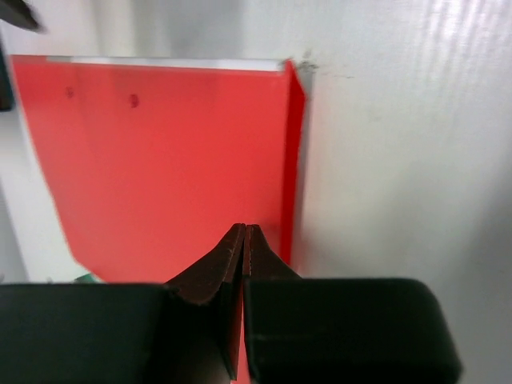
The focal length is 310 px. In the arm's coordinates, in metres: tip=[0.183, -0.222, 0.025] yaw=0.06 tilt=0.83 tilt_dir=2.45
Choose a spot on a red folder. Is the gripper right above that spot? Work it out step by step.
Red folder: at (161, 160)
Where the gripper would land: (267, 219)
Offset right in the image ≈ -0.082 m
Offset up in the image ≈ 0.020 m
Image right, in the arm's axes = (cos(yaw), sin(yaw)) = (cos(0.06), sin(0.06)) = (0.998, 0.060)
Image up, in the arm's axes = (-sin(yaw), cos(yaw)) = (-0.060, 0.998)
Move = offset right · image right + offset up · image up = -0.082 · (0.998, 0.060) + 0.020 · (-0.060, 0.998) = (-0.083, 0.015) m
Goal = tip + move = (0.183, -0.222) + (-0.083, 0.015) = (0.100, -0.207) m
Distance to move = √((-0.083)² + 0.015²) = 0.084 m
Lined up (within 0.02 m)? 0.084 ≥ 0.02, so no
